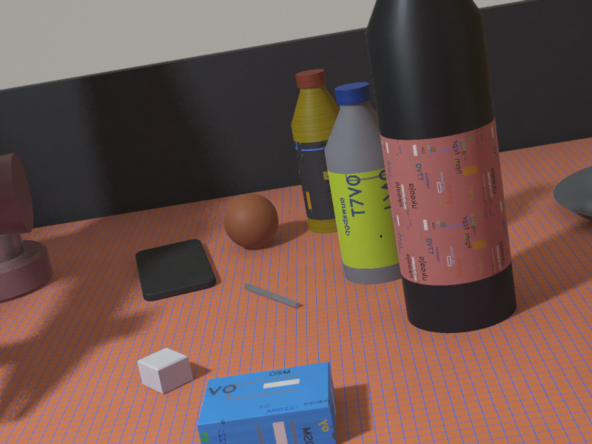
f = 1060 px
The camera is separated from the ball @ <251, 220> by 42 inches.
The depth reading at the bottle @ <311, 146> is 43 inches.
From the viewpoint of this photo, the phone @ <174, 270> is 41 inches away.
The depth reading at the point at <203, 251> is 43 inches.
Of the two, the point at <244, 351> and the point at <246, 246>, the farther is the point at <246, 246>.
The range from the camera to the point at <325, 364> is 29 inches.
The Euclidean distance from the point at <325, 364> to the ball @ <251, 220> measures 14 inches.
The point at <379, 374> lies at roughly 30 inches from the camera.
